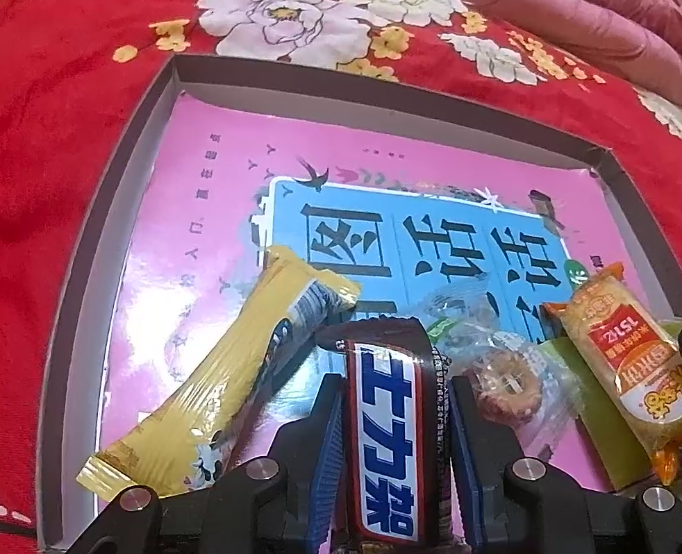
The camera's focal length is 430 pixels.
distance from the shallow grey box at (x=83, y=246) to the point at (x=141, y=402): 5cm
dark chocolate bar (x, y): (x=392, y=441)
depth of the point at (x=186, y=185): 18cm
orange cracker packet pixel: (x=632, y=364)
